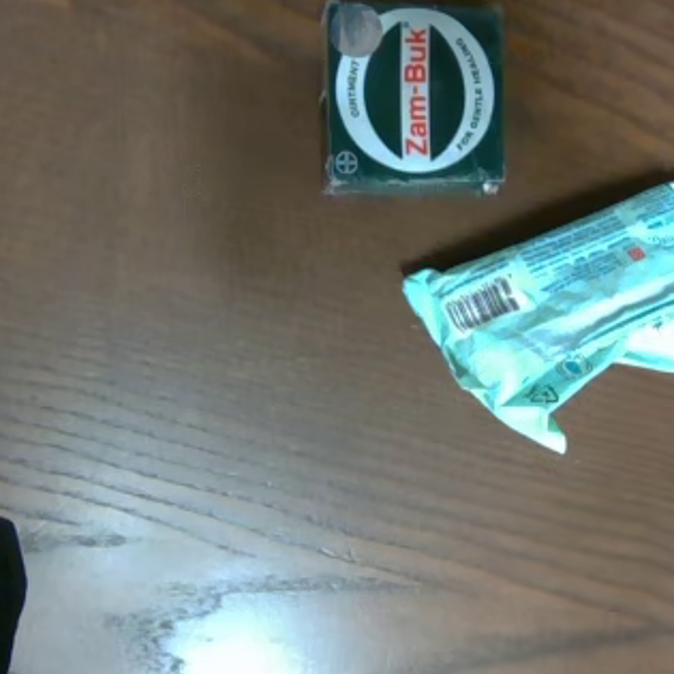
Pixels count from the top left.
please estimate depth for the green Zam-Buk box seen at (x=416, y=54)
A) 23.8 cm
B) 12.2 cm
A) 23.8 cm

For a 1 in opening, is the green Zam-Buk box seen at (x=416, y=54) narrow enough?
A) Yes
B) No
B) No

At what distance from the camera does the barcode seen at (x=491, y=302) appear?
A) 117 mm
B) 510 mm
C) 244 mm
C) 244 mm

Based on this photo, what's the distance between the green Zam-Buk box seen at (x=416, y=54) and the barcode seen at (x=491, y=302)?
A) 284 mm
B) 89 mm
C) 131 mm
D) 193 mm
B) 89 mm

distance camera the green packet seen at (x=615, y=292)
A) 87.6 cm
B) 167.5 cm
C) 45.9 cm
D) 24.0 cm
D) 24.0 cm

